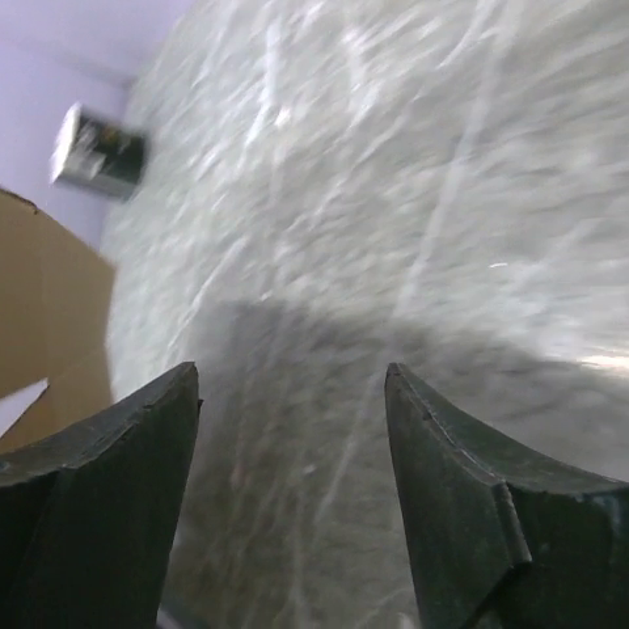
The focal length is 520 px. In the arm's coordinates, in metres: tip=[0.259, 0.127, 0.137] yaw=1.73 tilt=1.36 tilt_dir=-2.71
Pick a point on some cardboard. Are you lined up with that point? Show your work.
Cardboard: pixel (26, 333)
Going straight down, the gripper lands at: (529, 417)
Error right in the image ≈ -0.104 m
Error up in the image ≈ 0.028 m
Image right, in the arm's axes = (cos(yaw), sin(yaw)) = (cos(1.73), sin(1.73)) = (-0.159, 0.987)
Image up, in the arm's axes = (-sin(yaw), cos(yaw)) = (-0.987, -0.159)
Move = error right × image right + error up × image up = -0.104 × (-0.159, 0.987) + 0.028 × (-0.987, -0.159) = (-0.011, -0.107) m
New position = tip + move = (0.259, 0.127) + (-0.011, -0.107) = (0.248, 0.020) m
Distance to move = √((-0.011)² + (-0.107)²) = 0.108 m
Lined up (within 0.02 m)? 0.108 ≥ 0.02, so no
